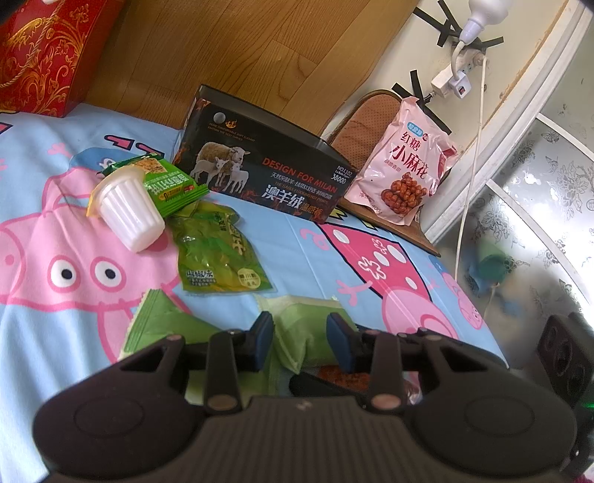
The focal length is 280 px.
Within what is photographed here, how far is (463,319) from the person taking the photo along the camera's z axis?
410 millimetres

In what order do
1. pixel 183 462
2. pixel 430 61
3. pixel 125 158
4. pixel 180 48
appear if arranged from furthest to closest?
pixel 430 61 → pixel 180 48 → pixel 125 158 → pixel 183 462

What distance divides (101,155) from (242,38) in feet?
0.888

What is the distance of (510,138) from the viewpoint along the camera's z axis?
0.560 metres

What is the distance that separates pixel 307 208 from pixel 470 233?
0.570 m

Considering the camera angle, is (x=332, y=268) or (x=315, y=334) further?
(x=332, y=268)

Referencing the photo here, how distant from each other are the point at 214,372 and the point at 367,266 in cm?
28.6

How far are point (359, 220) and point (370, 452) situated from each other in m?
0.432

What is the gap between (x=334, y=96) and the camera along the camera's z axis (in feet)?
1.413

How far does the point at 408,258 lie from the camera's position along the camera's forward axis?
46.1cm

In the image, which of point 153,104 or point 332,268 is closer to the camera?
point 332,268

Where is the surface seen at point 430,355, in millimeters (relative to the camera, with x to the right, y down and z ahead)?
(42, 33, 80)

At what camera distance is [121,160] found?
21.5 cm

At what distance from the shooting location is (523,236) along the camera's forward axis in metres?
0.539

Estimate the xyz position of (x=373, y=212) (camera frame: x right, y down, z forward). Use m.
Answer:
(0.135, -0.083, 0.522)

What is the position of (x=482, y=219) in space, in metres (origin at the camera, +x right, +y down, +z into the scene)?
(0.490, -0.101, 0.641)

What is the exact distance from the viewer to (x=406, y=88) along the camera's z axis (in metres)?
0.463

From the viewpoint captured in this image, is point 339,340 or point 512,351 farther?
point 512,351

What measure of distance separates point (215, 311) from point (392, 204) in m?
0.446

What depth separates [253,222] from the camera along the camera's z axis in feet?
0.874

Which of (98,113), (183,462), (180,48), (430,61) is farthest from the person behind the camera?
(430,61)

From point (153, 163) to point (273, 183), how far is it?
0.128m

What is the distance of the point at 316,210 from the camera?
0.337 meters
